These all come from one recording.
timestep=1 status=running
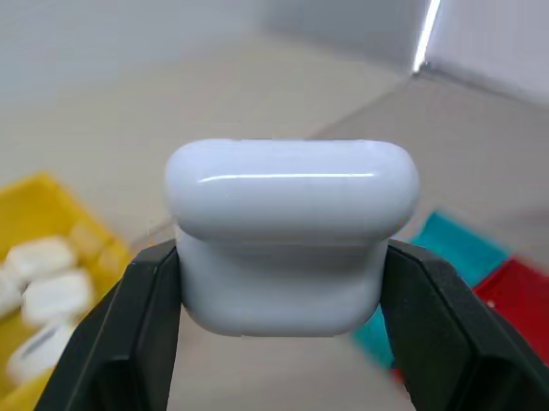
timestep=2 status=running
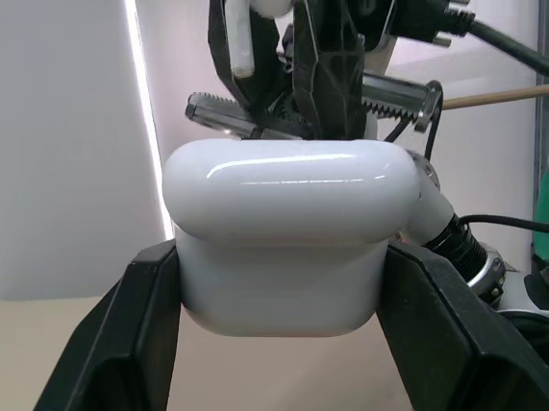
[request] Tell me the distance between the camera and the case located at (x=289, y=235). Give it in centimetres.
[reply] Close to 7.4 cm.
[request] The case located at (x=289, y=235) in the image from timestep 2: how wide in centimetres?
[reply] My estimate is 4.4 cm.
